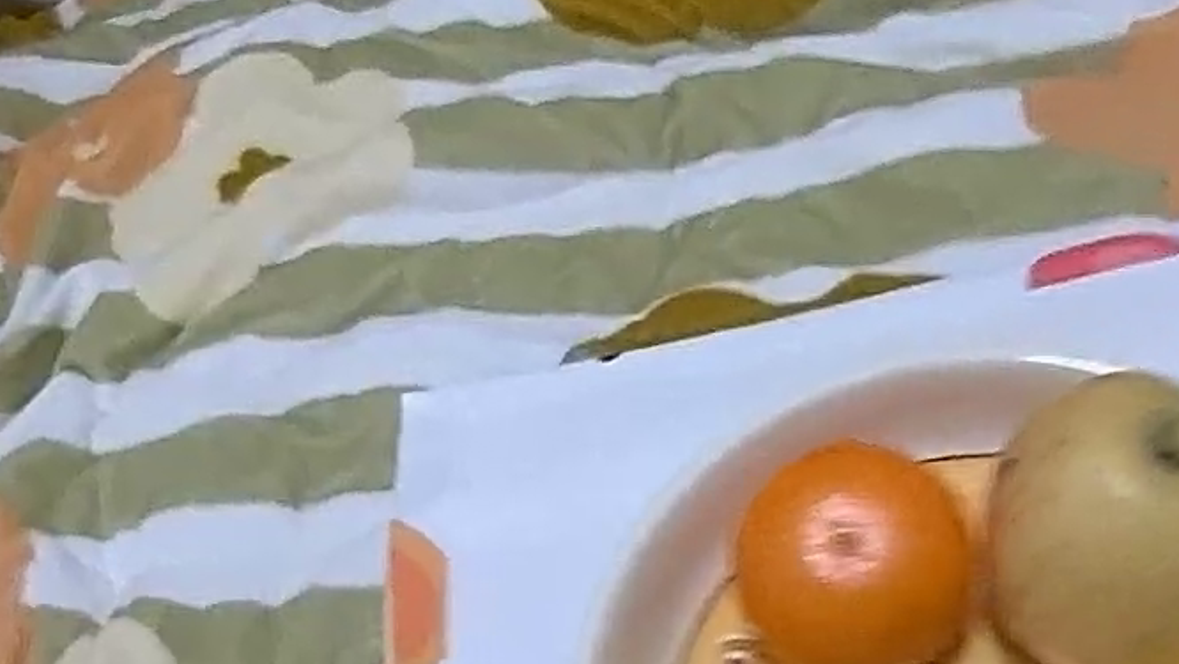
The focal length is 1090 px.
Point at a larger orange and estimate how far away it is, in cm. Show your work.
Location: (848, 542)
Edge pixels: (735, 563), (970, 563)
Apparent size = 970 - 735 = 235 px
Physical size ≈ 5.4 cm
Distance from the camera = focal length * physical size / apparent size = 1090 * 5.4 / 235 = 25.0 cm
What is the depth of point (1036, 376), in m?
0.284
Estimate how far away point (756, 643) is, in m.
0.275
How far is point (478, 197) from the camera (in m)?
0.720
